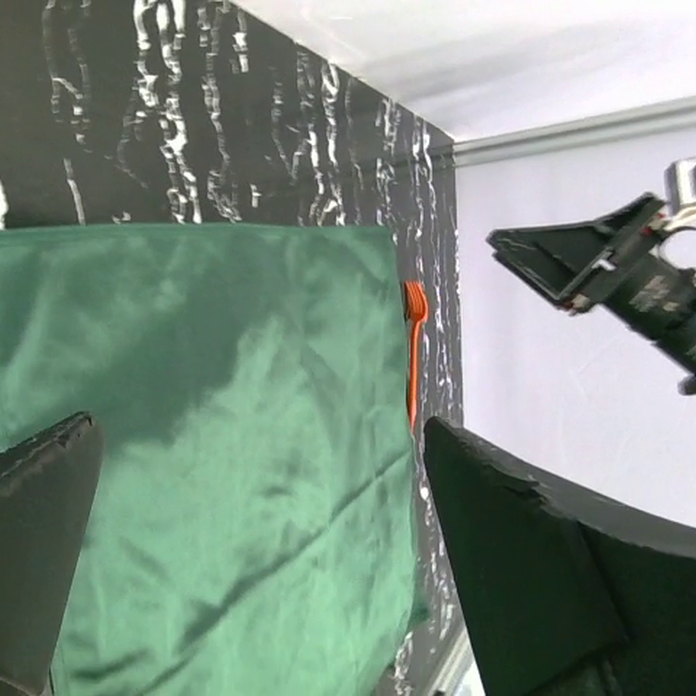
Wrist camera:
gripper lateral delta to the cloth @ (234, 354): left 26 millimeters
